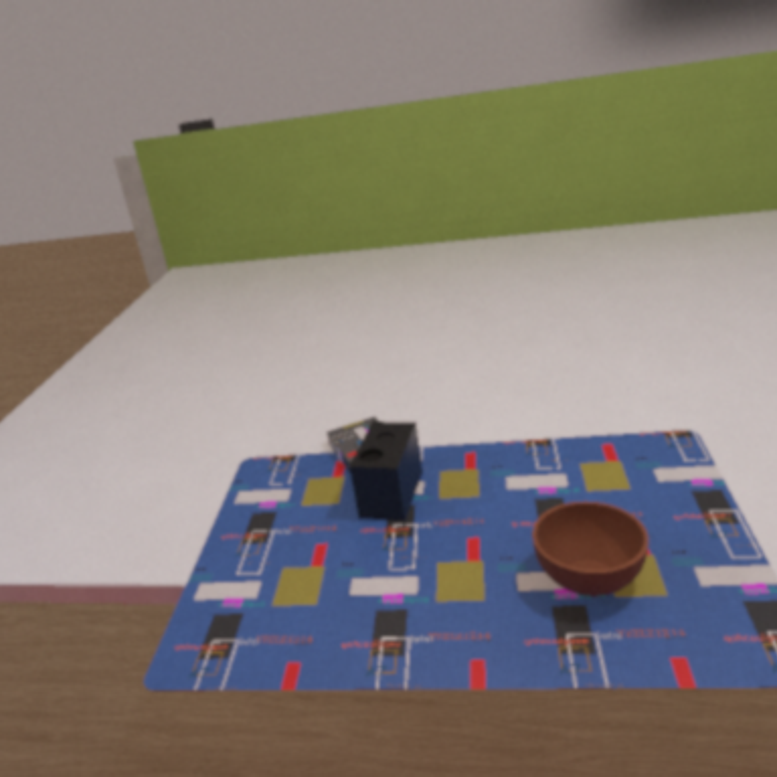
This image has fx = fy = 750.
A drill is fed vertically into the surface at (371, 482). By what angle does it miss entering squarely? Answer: roughly 90°
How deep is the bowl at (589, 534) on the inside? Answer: roughly 4.9 centimetres
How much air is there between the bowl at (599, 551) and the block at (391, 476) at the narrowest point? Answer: roughly 15.6 centimetres
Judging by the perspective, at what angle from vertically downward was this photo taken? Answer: roughly 63°
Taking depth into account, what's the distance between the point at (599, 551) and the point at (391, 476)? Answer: roughly 22.2 centimetres
